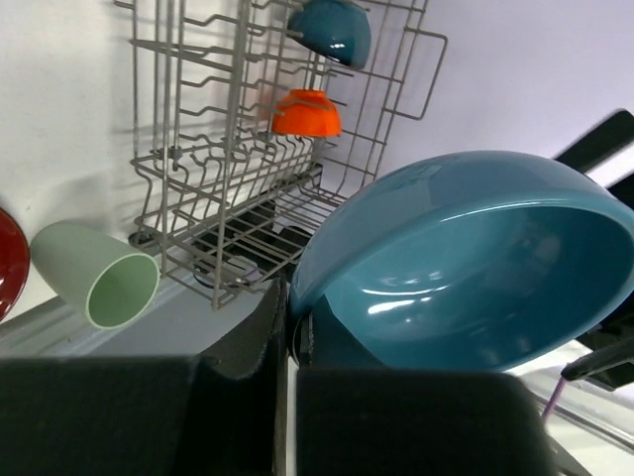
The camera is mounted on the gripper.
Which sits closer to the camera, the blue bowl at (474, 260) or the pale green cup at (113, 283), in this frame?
Pretty sure it's the blue bowl.

